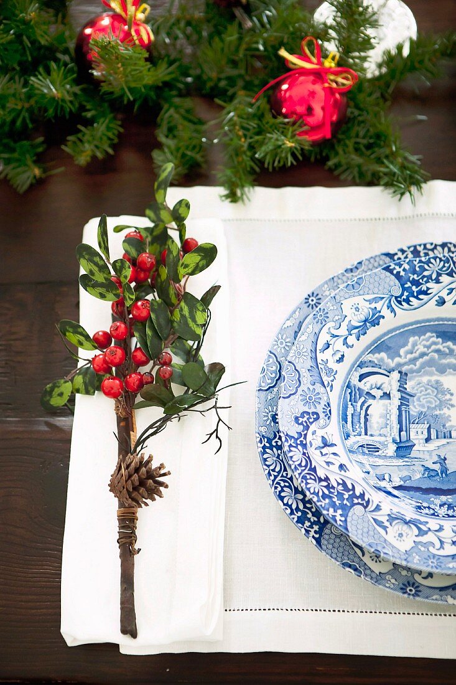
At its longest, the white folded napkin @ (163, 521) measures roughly 30.9 centimetres.
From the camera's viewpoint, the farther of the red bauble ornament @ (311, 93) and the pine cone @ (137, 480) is the red bauble ornament.
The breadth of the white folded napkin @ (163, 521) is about 11.2 centimetres.
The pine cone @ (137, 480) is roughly 4.3 centimetres across.
